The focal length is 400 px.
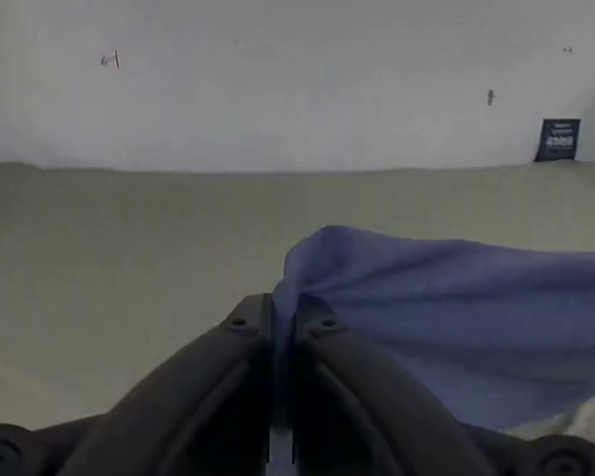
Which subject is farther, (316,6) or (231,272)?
(316,6)

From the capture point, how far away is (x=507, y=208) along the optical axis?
0.808m

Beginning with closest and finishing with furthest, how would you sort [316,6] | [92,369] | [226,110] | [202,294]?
1. [92,369]
2. [202,294]
3. [316,6]
4. [226,110]

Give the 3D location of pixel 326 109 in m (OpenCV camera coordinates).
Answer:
(0.072, -0.302, 0.907)

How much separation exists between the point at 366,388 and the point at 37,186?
941 millimetres

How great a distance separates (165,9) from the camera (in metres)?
0.724

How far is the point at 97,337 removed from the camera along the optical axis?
0.474 metres

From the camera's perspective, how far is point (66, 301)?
1.700 ft

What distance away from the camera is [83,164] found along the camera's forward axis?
0.907m

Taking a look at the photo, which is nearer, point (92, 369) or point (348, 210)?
point (92, 369)

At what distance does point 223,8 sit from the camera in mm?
742

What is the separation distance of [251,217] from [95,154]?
1.525 ft

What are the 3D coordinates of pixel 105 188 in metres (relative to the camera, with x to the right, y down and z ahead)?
(-0.423, -0.092, 0.809)

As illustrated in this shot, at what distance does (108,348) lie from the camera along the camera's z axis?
46.3 centimetres

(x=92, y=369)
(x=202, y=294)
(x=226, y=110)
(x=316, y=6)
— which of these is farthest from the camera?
(x=226, y=110)

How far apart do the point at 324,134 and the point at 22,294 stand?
73.4 cm

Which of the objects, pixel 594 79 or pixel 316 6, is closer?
pixel 316 6

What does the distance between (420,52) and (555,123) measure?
540mm

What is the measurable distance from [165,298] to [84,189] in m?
0.416

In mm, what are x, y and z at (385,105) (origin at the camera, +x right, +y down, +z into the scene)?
(219, -318, 921)

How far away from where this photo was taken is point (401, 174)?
37.36 inches

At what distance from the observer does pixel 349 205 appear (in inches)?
32.08

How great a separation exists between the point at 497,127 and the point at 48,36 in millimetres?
1201
